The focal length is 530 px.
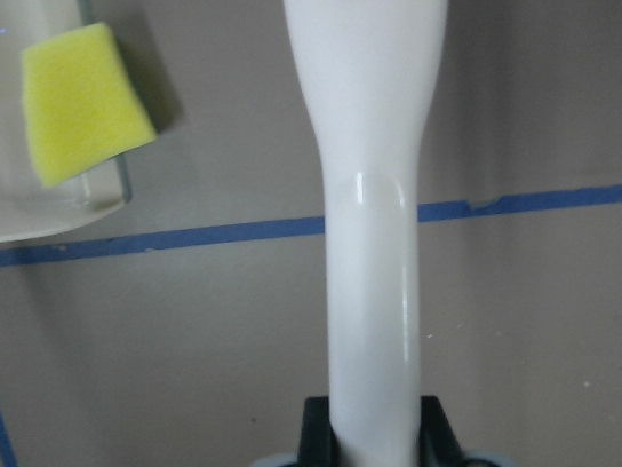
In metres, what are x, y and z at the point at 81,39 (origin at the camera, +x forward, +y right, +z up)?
(0.246, -0.104, 0.088)

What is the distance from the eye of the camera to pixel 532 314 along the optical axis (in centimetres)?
29.3

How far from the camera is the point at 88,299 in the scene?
307 millimetres

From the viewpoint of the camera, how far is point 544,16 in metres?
0.248

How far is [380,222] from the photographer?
5.03 inches

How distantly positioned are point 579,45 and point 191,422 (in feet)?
0.981

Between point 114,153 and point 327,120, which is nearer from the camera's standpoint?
point 327,120

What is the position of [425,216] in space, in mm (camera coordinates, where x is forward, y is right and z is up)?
(280, 61, 9)

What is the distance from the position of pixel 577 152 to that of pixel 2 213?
0.995ft

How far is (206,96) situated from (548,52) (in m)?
0.169

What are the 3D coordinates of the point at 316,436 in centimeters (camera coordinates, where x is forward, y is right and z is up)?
(13.3, 0.1, -5.1)

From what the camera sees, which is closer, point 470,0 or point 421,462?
point 421,462

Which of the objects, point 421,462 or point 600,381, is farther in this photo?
point 600,381

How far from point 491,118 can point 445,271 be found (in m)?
0.084

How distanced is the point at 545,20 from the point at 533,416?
22.1 cm

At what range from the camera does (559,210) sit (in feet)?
0.901

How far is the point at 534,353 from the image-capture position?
300 mm

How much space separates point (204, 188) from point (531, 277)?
0.184m

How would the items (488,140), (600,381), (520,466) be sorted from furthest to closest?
(520,466) > (600,381) > (488,140)

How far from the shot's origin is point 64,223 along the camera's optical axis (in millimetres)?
289

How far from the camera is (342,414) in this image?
0.434 ft

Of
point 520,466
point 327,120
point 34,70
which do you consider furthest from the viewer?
point 520,466

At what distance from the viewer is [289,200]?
0.927 feet
